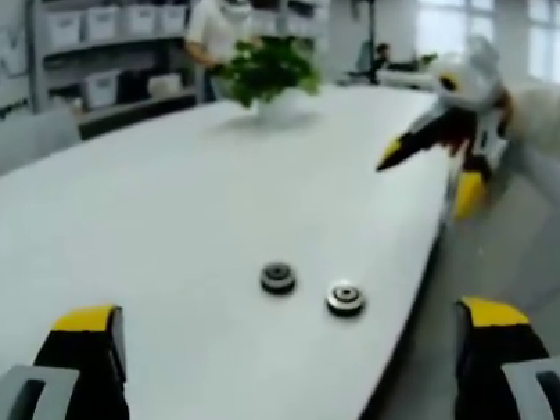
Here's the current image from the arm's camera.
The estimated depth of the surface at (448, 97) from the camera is 11.1 inches.
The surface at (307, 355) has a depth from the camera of 10.4 inches.
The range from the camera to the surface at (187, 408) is 8.3 inches.
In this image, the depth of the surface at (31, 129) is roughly 33.8 inches.
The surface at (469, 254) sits 11.8 inches from the camera.
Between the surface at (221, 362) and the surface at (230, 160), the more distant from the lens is the surface at (230, 160).
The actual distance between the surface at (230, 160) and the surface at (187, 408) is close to 23.4 inches.
